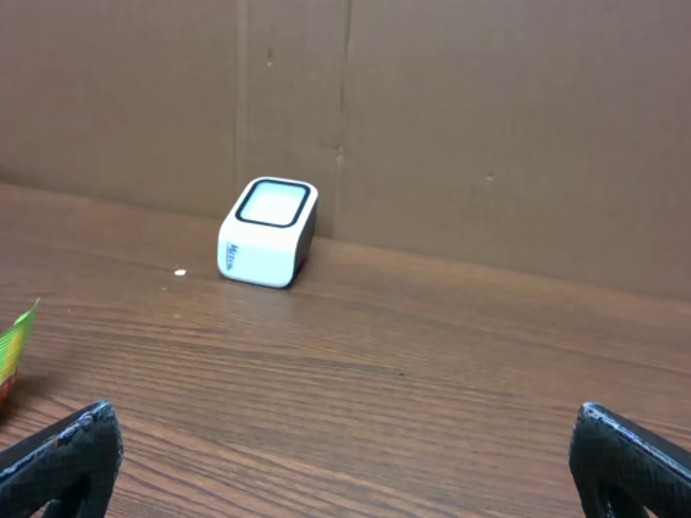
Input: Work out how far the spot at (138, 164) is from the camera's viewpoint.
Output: Approximately 699 mm.
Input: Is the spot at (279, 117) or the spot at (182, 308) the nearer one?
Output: The spot at (182, 308) is nearer the lens.
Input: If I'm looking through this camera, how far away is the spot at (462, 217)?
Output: 615 mm or so.
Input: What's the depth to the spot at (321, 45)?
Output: 571 mm or so.
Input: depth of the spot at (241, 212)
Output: It's 533 mm away.
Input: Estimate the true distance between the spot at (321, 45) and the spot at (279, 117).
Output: The distance is about 106 mm.
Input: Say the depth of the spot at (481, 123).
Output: Depth: 563 mm.
